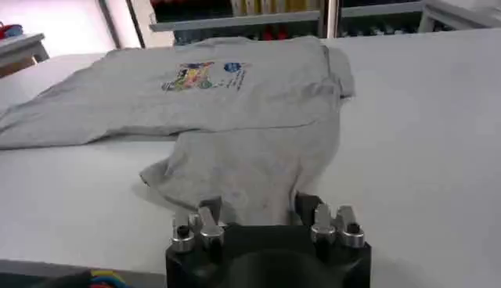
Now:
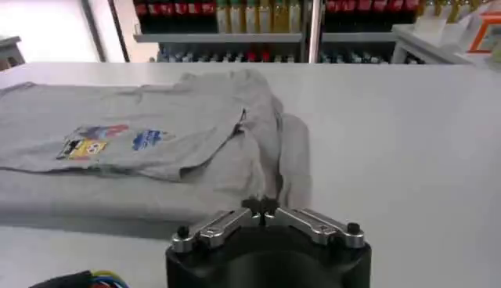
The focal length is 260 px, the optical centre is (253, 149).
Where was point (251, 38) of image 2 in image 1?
[267, 19]
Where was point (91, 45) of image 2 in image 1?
[109, 37]
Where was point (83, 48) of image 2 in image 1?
[99, 41]
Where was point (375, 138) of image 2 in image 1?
[409, 107]
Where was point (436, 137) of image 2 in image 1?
[478, 102]
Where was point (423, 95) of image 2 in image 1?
[460, 61]
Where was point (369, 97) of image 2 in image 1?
[400, 66]
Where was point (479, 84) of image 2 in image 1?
out of view
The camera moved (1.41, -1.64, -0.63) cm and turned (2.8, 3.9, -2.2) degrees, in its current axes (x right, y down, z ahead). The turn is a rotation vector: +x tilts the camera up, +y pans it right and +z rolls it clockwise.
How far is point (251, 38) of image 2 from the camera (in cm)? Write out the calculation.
Same point in image 1: (267, 19)
Lens distortion: small
Without the rotation = (267, 19) rotated by (-2.8, -3.9, 2.2) degrees = (254, 35)
Shift in x = 254 - 251 = 3 px, too small to triangulate
Depth ≈ 132.0 cm
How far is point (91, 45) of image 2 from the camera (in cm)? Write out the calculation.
Same point in image 1: (109, 37)
Lens distortion: small
Without the rotation = (109, 37) rotated by (-2.8, -3.9, 2.2) degrees = (93, 42)
Shift in y = 42 - 45 = -3 px, too small to triangulate
Depth ≈ 205.5 cm
